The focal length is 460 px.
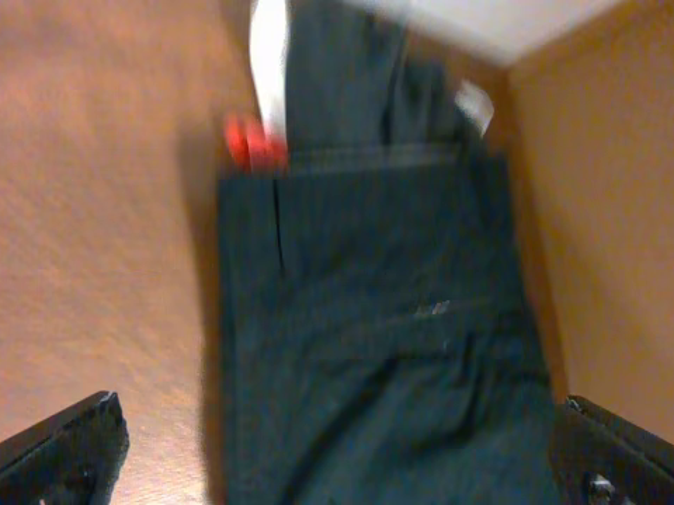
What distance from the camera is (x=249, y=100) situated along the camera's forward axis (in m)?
0.319

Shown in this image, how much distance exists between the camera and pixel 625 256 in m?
0.445

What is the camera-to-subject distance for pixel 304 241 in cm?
29.3

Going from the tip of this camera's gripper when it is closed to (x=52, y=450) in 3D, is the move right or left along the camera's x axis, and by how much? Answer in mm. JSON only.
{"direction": "left", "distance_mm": 45}

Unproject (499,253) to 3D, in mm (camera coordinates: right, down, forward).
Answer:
(138, 1, 389)

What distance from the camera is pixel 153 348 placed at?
24.4cm

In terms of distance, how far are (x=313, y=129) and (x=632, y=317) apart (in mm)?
358

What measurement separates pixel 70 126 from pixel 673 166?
492mm

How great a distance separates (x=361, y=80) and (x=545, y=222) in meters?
0.301

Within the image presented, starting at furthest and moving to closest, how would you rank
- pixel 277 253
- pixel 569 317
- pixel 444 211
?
1. pixel 569 317
2. pixel 444 211
3. pixel 277 253

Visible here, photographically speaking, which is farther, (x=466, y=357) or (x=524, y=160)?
(x=524, y=160)

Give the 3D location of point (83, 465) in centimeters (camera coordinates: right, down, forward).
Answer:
(-4.5, 3.8, 8.0)

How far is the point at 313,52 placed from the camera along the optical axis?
11.89 inches

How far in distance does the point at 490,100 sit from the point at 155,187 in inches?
16.40

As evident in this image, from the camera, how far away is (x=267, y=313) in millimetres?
273

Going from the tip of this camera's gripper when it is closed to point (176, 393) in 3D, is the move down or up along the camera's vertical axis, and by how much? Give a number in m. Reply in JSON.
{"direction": "down", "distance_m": 0.041}

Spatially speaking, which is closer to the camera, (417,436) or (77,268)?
(77,268)

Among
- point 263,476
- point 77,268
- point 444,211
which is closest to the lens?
point 77,268

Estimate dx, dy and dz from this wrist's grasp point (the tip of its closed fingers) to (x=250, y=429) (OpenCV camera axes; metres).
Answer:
(-0.048, 0.064, 0.158)

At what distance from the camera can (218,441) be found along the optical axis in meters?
0.252

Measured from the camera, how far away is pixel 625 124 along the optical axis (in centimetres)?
45.8

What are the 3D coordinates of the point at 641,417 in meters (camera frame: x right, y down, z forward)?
(0.284, 0.154, 0.423)

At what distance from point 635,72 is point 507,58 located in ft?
0.476

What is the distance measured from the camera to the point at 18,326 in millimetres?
210

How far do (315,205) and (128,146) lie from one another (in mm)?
117

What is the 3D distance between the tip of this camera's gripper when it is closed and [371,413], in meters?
0.216

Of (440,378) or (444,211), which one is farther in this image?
(444,211)
